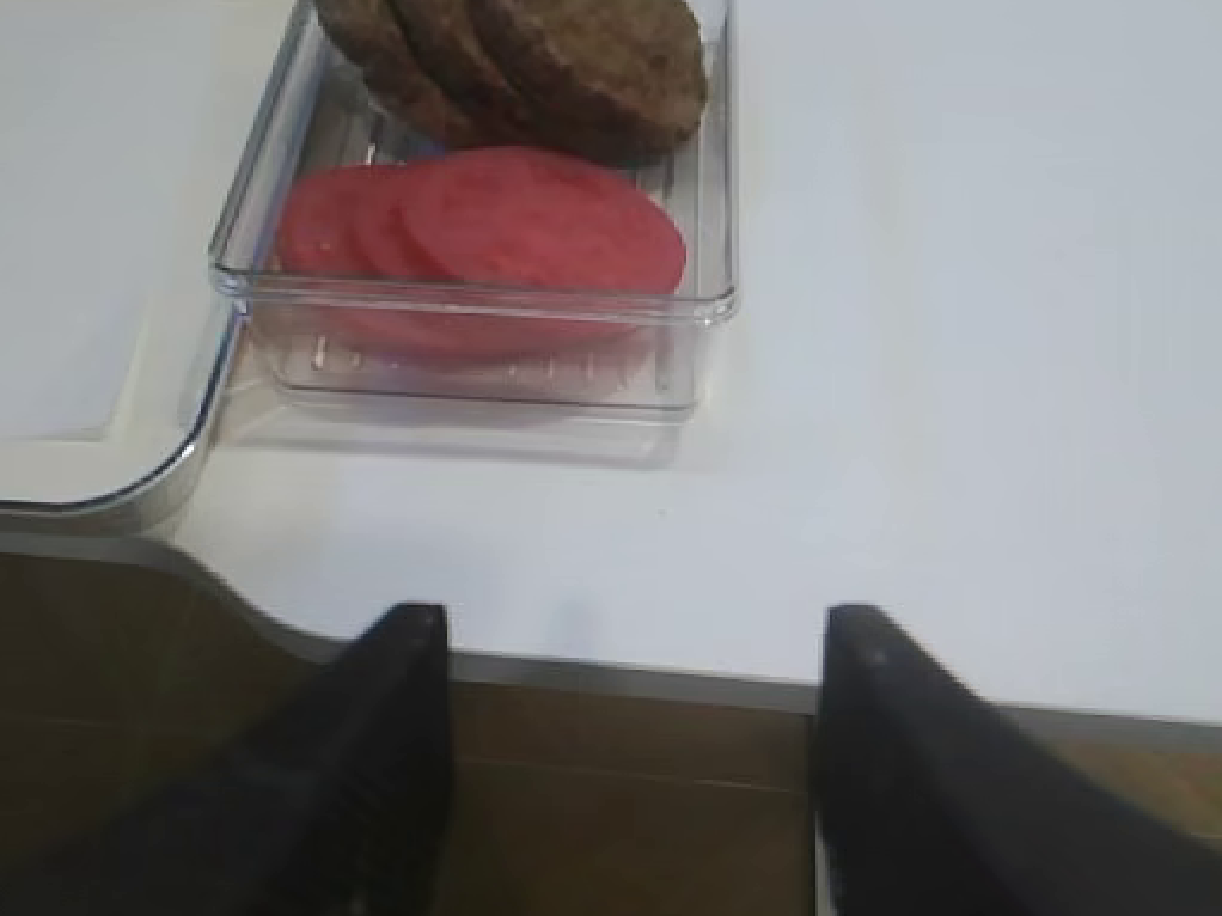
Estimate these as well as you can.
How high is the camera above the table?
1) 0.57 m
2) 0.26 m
2)
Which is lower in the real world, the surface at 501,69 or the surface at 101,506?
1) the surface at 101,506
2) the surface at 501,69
1)
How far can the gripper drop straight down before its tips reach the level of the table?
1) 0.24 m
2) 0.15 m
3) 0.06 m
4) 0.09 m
2)
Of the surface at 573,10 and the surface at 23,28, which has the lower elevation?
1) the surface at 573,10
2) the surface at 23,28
2)
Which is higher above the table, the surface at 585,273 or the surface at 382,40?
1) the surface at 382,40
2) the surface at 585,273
1)
